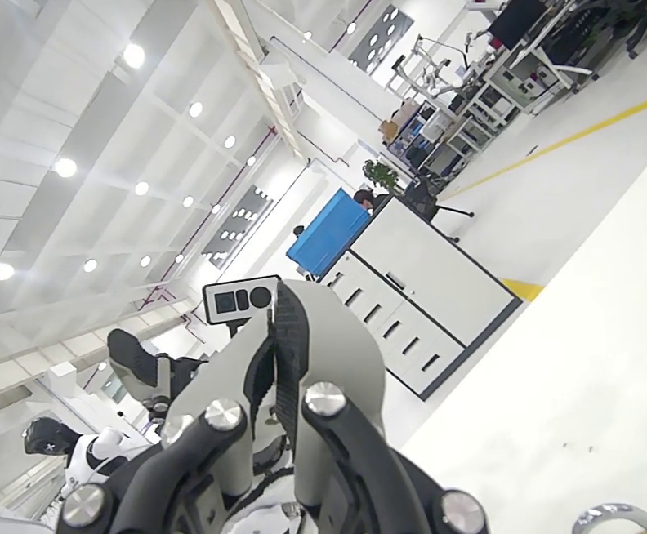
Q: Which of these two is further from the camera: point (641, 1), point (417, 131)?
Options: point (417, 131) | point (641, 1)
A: point (417, 131)
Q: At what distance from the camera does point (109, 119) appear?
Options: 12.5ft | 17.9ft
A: 12.5ft
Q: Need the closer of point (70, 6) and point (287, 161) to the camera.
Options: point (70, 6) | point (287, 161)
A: point (70, 6)
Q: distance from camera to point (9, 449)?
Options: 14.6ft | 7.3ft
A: 14.6ft
